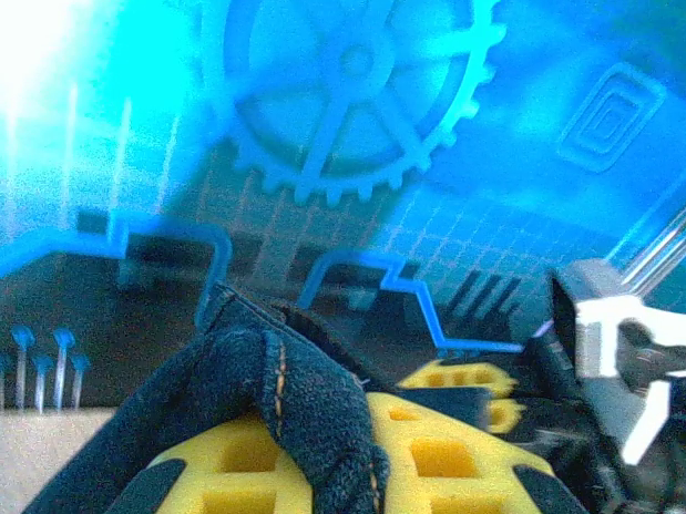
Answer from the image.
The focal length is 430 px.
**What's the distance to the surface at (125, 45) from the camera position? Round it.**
0.31m

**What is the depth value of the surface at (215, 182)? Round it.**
0.40m

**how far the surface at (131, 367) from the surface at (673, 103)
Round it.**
0.73m

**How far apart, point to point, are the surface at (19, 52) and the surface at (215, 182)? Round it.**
0.17m

